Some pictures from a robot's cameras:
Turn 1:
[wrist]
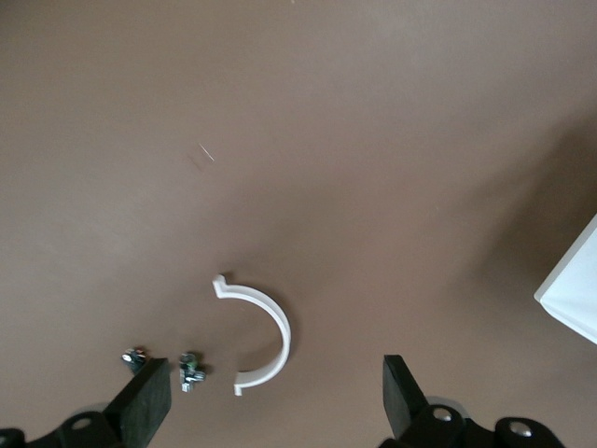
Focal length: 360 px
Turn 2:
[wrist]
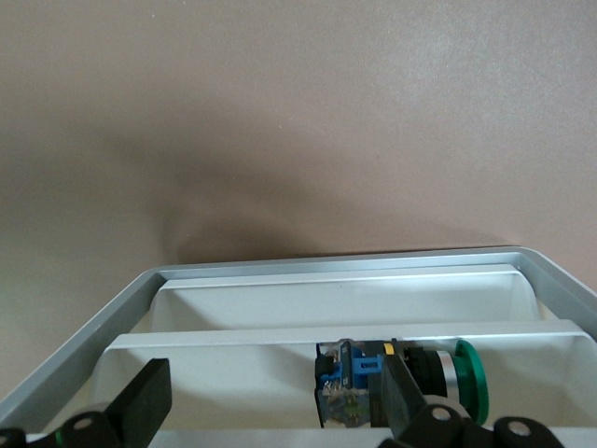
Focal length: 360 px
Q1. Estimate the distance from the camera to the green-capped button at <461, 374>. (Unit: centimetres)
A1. Around 16.0 cm

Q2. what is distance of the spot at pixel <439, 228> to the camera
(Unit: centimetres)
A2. Around 25.4 cm

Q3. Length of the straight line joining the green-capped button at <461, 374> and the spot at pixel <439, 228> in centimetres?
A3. Around 11.7 cm

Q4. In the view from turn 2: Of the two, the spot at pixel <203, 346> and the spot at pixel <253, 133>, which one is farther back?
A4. The spot at pixel <253, 133>

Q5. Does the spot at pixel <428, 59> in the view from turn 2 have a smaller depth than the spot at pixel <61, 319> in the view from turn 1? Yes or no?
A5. Yes

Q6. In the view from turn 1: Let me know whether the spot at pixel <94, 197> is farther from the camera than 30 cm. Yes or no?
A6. Yes

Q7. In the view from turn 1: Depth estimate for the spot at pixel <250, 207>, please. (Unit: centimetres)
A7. Around 48.3 cm

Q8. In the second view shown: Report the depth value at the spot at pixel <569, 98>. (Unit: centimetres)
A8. Around 21.6 cm

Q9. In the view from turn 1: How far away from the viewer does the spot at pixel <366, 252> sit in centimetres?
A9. Around 49.4 cm

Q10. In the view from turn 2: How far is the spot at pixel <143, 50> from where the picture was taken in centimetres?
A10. Around 23.5 cm

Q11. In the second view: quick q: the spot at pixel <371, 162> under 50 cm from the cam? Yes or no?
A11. Yes

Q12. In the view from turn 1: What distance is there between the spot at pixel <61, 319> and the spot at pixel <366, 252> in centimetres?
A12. Around 47.8 cm

